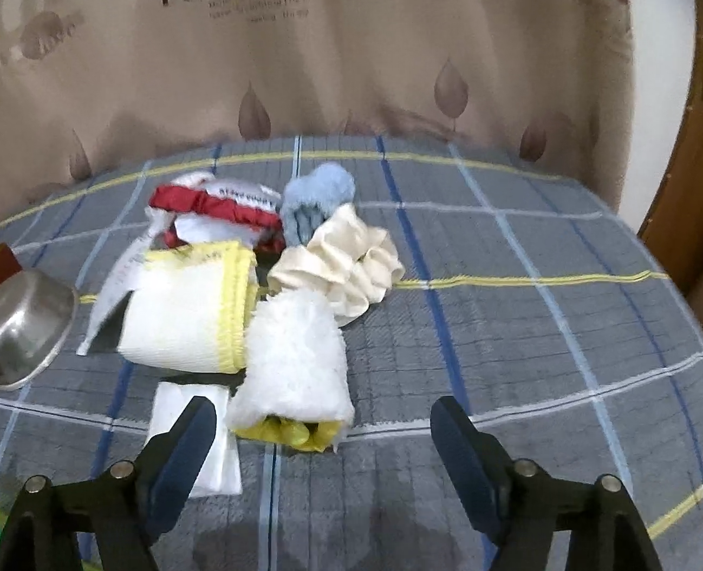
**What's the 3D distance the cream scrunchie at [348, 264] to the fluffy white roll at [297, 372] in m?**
0.077

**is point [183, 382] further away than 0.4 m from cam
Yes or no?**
no

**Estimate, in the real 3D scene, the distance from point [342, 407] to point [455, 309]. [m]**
0.127

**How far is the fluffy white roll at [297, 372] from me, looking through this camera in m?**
0.128

